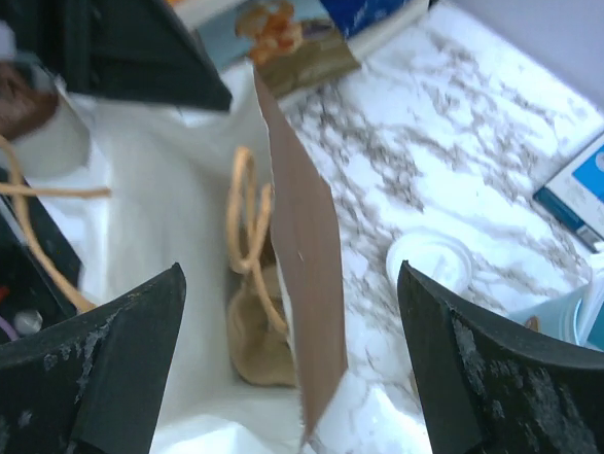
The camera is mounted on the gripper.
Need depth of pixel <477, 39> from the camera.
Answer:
650 millimetres
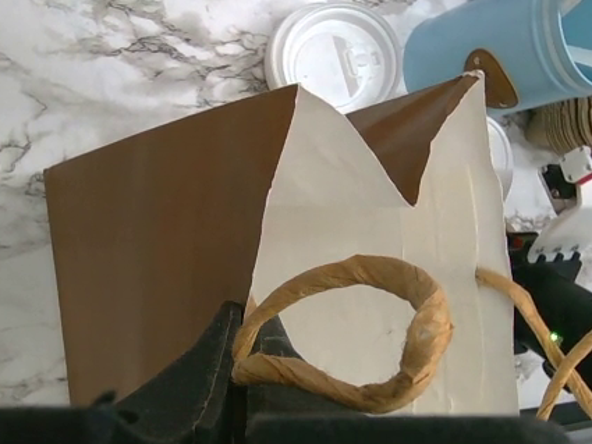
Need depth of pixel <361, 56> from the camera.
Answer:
438 millimetres
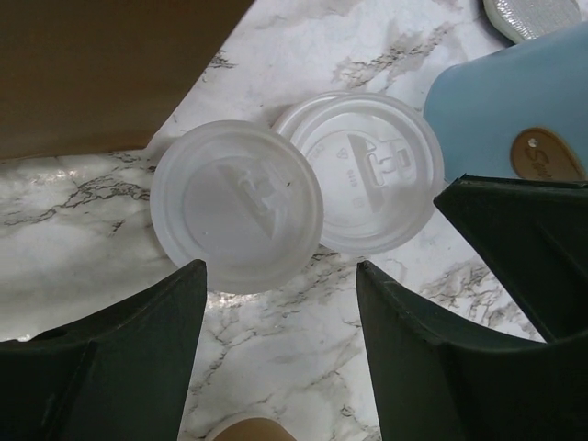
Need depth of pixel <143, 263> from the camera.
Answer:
202 millimetres
